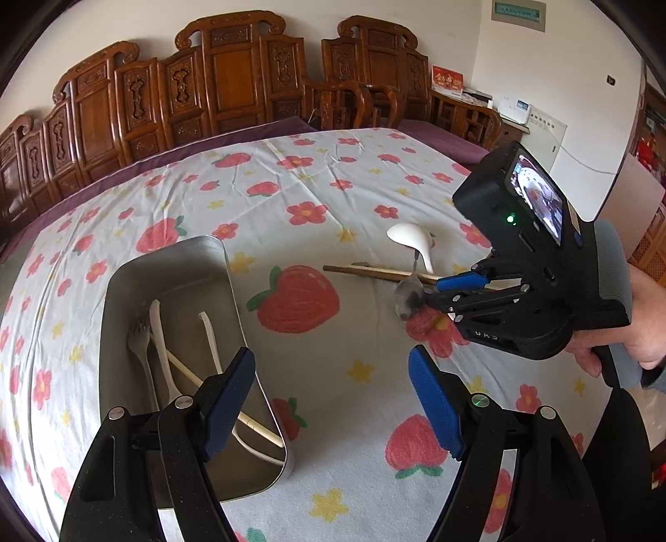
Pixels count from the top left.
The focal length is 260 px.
* **measured depth of the spot at (259,134):** 877 millimetres
* **measured depth of the spot at (376,267):** 269 millimetres
* **measured depth of the spot at (279,236):** 295 millimetres
